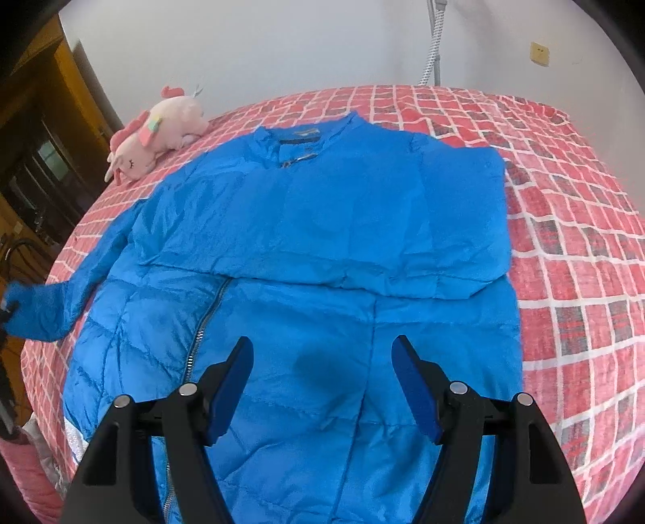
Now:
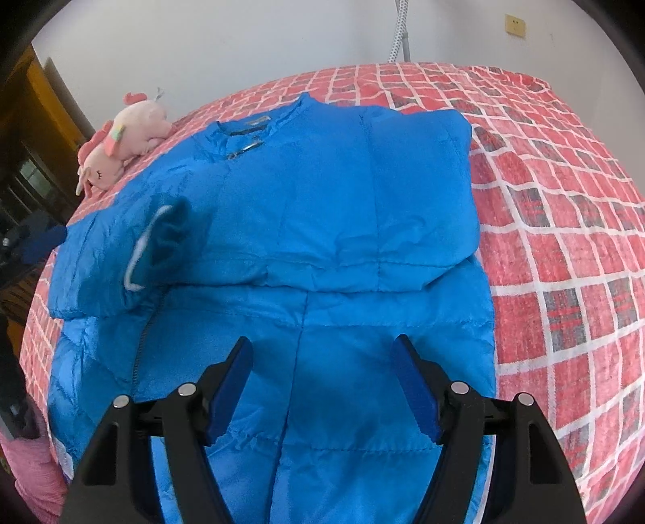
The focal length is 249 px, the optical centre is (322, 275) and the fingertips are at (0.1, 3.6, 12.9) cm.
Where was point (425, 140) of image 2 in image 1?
[469, 173]
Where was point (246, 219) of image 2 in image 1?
[312, 225]
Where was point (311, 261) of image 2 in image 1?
[381, 269]
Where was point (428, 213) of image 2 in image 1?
[474, 237]
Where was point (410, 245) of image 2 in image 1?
[461, 262]
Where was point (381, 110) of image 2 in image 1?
[426, 139]
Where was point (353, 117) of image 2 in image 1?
[402, 143]
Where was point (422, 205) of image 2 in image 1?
[469, 229]
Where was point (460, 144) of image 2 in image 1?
[499, 180]
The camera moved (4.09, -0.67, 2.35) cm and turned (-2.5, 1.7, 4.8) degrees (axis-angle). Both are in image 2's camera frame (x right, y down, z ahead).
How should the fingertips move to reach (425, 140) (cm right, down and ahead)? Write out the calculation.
Same point in image 1: (469, 173)
Lens distortion: too large to triangulate
Estimated depth: about 16.1 cm
Right of the camera: about 8.1 cm
Down from the camera: about -10.6 cm
Offset = (right, down, depth) - fingertips = (8.1, -10.6, 16.1) - (0.1, 3.6, 12.9) = (8.0, -14.2, 3.2) cm
Between the fingers? no
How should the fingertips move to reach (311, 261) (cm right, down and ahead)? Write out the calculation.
Same point in image 1: (381, 269)
Lens distortion: small
Corrected for the turn = (381, 269) rotated by (2.5, -1.7, -4.8) degrees = (372, 254)
Disparity in x = 372 - 311 = 61 px
Pixels from centre = 372 - 322 = 50 px
Depth = (focal length * move right - pixels from centre * move ahead) / disparity = (249 * 4.09 - 50 * 2.35) / 61 = (1018.41 - 117.5) / 61 = 900.91 / 61 = 14.8 cm
Right of the camera = (x - centre x) * depth / focal length = (311 - 322) * 14.8 / 249 = -0.7 cm
Down from the camera = (y - centre y) * depth / focal length = (261 - 275) * 14.8 / 249 = -0.8 cm
Offset = (right, down, depth) - fingertips = (-0.7, -0.8, 14.8) - (0.1, 3.6, 12.9) = (-0.8, -4.4, 1.9) cm
Between the fingers? no
